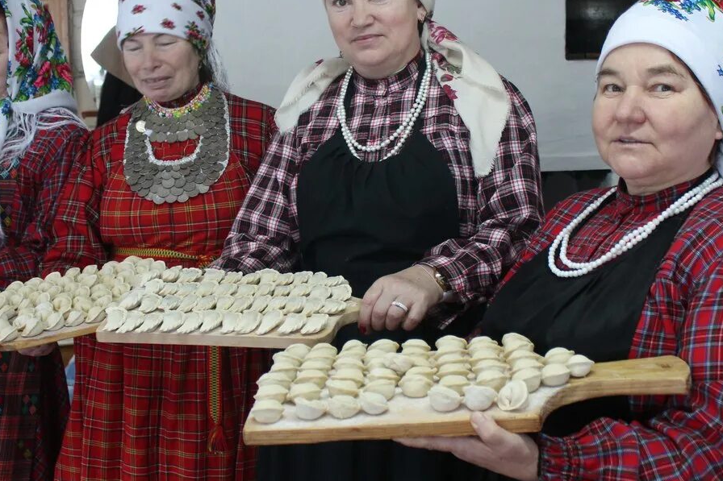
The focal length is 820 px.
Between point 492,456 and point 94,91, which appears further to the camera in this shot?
point 94,91

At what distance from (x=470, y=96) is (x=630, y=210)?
18.5 inches

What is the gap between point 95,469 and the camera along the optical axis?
1.90m

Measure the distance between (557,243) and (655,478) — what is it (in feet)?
1.50

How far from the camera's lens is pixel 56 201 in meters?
2.10

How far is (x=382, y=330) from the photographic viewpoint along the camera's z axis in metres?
1.55

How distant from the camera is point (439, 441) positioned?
1.06 metres

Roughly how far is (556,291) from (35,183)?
1.48m

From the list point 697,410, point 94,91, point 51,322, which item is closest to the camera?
point 697,410

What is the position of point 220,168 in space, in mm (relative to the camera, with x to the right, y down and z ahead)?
(-341, -174, 1974)

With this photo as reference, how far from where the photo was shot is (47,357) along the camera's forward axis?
2.26 metres

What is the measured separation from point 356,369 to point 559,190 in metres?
2.29

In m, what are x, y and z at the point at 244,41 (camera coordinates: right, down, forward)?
(-0.42, -0.71, 2.90)

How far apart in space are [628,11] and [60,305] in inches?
45.8

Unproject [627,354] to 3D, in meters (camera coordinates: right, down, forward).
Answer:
(0.37, 0.16, 1.17)

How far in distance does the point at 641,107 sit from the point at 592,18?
1.95 metres

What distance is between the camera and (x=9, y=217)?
6.95 ft

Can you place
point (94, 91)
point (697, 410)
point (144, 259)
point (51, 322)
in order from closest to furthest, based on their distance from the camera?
point (697, 410) < point (51, 322) < point (144, 259) < point (94, 91)

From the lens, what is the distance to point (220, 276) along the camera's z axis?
166cm

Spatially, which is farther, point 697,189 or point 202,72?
point 202,72

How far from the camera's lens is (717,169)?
1.23m

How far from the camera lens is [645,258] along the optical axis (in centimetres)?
120

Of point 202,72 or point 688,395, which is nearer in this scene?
point 688,395
